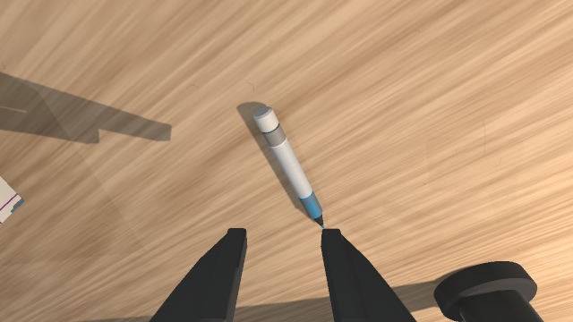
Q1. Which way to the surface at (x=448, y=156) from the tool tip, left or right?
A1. right

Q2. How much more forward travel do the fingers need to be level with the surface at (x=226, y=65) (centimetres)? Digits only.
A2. 5

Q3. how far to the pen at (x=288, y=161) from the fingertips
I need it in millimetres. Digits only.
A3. 54

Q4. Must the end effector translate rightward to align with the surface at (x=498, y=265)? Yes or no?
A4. yes

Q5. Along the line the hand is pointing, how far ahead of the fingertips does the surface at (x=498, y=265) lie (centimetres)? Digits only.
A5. 11

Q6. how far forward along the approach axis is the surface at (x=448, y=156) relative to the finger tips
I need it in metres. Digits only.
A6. 0.07

